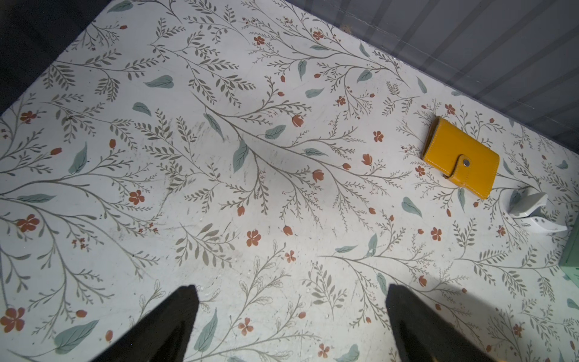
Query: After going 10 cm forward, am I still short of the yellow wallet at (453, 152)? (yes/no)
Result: yes
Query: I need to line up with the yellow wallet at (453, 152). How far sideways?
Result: 230 mm right
